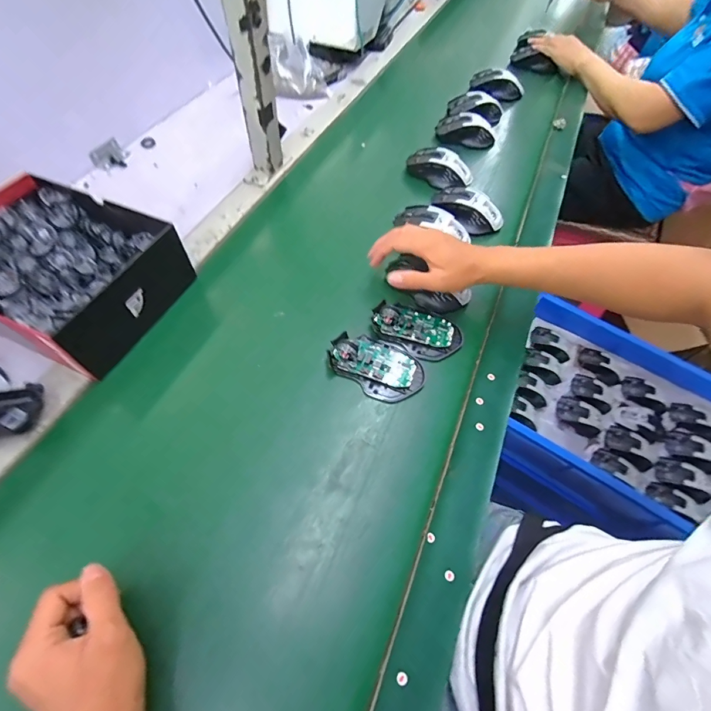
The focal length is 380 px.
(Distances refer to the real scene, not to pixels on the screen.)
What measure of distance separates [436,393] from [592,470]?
48.7 cm

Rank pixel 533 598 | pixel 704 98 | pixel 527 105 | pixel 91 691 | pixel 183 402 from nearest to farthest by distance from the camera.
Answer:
pixel 91 691
pixel 533 598
pixel 183 402
pixel 704 98
pixel 527 105

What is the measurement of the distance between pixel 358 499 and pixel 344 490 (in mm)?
18

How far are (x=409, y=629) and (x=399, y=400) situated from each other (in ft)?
0.702

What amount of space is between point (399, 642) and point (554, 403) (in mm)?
712

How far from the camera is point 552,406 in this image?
879mm

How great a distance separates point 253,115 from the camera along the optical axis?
583 mm

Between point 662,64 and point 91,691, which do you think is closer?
point 91,691

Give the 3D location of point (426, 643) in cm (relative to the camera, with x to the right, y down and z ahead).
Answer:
(6.0, 24.0, 31.9)

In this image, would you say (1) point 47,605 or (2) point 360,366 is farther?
(2) point 360,366

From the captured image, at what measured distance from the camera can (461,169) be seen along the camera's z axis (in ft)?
2.137

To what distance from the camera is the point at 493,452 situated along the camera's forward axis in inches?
16.10

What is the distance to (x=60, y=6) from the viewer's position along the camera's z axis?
62.4 cm

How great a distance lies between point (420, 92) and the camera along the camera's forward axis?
1162 millimetres

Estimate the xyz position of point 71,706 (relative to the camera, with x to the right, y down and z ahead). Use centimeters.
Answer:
(-18.2, 22.6, 24.5)

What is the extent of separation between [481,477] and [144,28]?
89.6 cm

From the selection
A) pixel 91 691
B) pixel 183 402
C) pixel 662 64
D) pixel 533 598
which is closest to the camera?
pixel 91 691

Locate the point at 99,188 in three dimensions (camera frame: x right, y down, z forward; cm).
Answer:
(-42.4, -27.8, 63.2)

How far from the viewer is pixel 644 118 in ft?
2.582

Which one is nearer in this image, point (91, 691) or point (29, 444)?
point (91, 691)

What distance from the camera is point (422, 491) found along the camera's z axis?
1.316 feet

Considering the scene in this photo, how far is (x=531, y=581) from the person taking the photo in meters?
0.398

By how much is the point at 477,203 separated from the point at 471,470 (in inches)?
16.12
